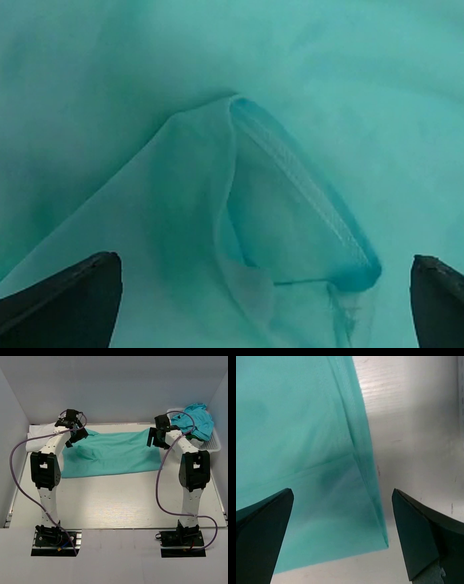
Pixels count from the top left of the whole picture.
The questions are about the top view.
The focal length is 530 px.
How far must the fingertips go to be at the sleeve at (292, 195)?
Options: 100 mm | 142 mm
100 mm

